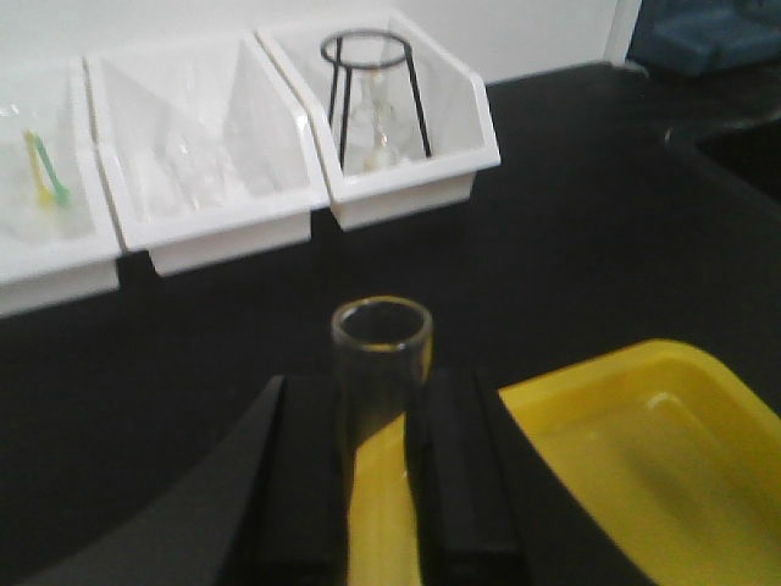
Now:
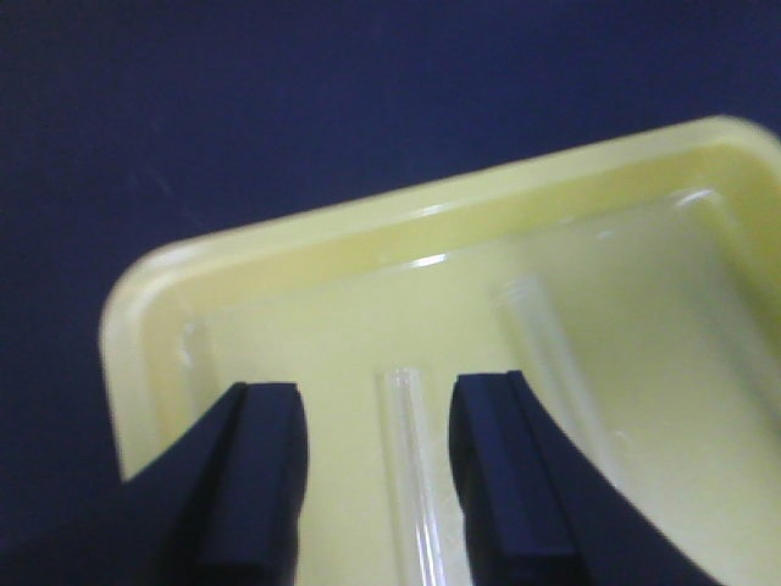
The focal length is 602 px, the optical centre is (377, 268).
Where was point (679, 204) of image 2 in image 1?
[649, 406]
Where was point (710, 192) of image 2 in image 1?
[667, 395]
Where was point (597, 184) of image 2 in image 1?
[576, 397]
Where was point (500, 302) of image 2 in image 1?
hidden
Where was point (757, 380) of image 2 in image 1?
[743, 547]
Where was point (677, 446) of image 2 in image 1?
out of view
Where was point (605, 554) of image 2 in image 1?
on the gripper
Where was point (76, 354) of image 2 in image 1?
out of view
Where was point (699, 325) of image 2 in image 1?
[685, 504]
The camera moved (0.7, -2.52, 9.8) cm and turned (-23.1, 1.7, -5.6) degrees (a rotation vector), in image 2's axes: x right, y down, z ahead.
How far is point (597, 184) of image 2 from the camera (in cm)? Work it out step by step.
Same point in image 1: (576, 397)
Lens distortion: small
Without the rotation = (576, 397) rotated by (23.1, -1.7, 5.6) degrees = (553, 169)
Disparity in x = 553 - 597 = -44 px
Pixels from centre = 553 - 377 = 176 px
Depth = (focal length * move right - pixels from centre * move ahead) / disparity = (602 * 0.7 - 176 * 9.8) / (-44) = (421.4 - 1724.8) / (-44) = -1303.4 / (-44) = 29.6 cm
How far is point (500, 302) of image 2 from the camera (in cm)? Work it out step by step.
Same point in image 1: hidden, so can't triangulate
Estimated depth ≈ 29.0 cm
